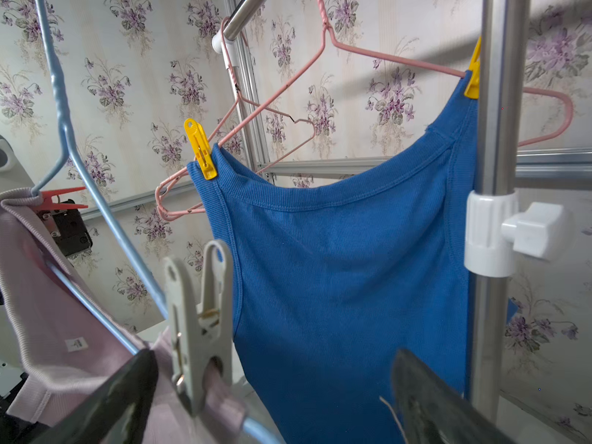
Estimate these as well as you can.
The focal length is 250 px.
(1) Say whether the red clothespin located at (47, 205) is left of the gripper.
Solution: yes
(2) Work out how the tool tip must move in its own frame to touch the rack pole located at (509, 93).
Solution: right 13.1 centimetres / up 8.5 centimetres / forward 9.2 centimetres
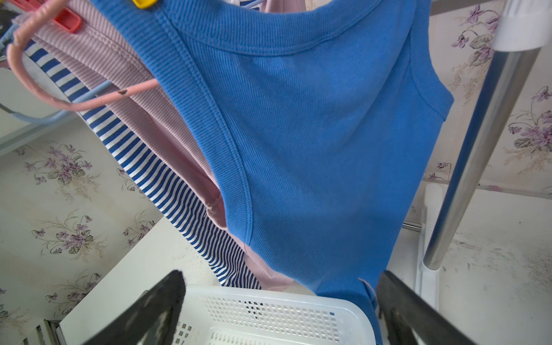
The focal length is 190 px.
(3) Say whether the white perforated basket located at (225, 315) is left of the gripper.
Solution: yes
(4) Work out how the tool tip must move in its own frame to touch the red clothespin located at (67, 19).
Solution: left 14.0 centimetres / up 11.4 centimetres / forward 9.1 centimetres
